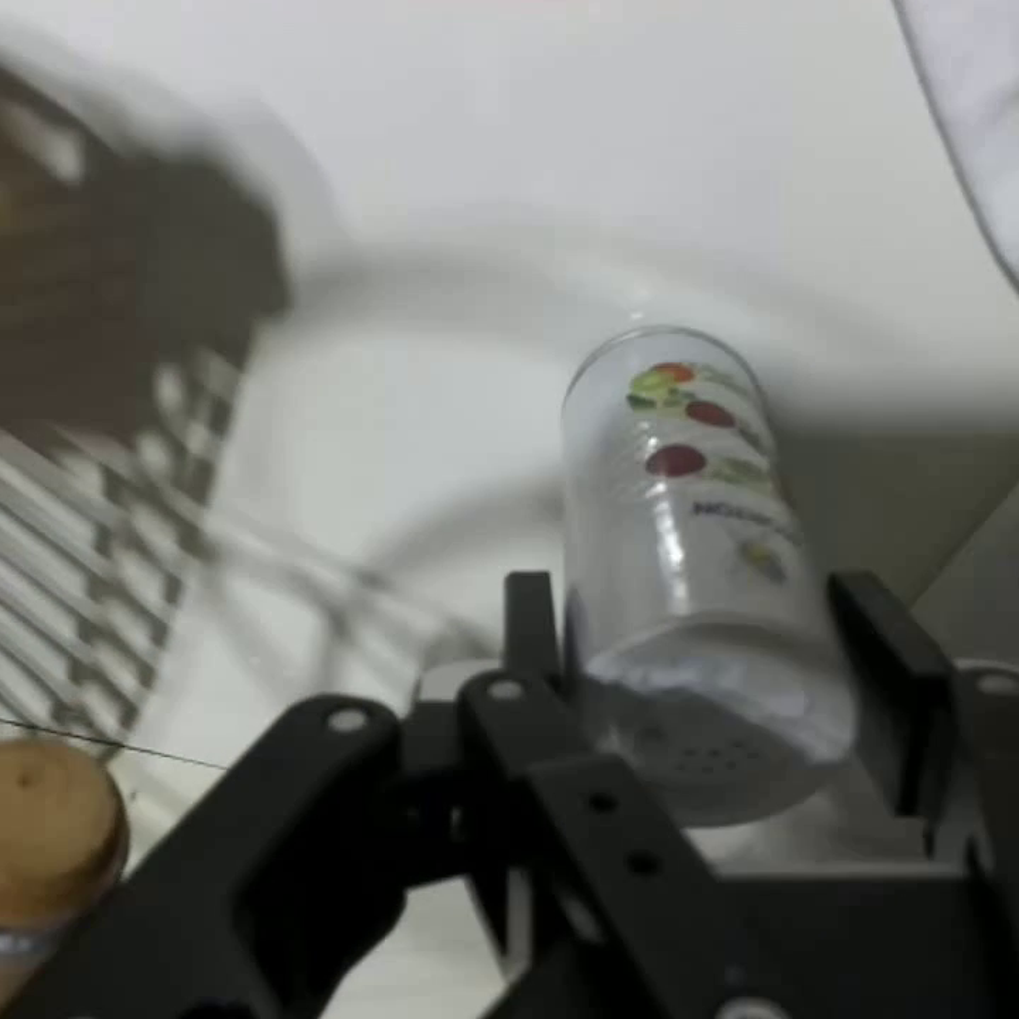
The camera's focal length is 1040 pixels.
Now determine: the shaker or the wooden handle, which is farther from the camera?
Answer:
That would be the shaker.
What's the grasp width for the shaker?
Answer:
37 mm
Determine the distance from the wooden handle near [16, 835] to the shaker near [682, 480].
Answer:
It comes to 103 mm.
